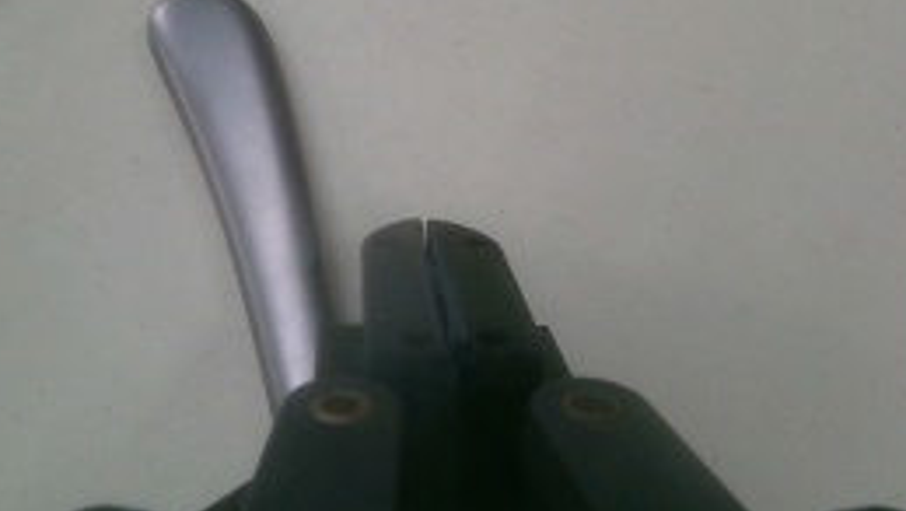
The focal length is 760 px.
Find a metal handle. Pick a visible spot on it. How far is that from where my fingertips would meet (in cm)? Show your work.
Where the fingertips would meet: at (414, 288), depth ≈ 11.4 cm
Metal handle: at (243, 169), depth ≈ 12.0 cm
Ahead = object depth − fingertip depth = 12.0 − 11.4 = 0.6 cm
Right of the fingertips ≈ -2.6 cm
Down from the fingertips ≈ -1.8 cm
Total distance = √(ahead² + right² + down²) = √(0.6² + (-2.6)² + (-1.8)²) = 3.2 cm
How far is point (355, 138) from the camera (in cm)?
12.5
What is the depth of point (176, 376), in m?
0.114
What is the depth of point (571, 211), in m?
0.122
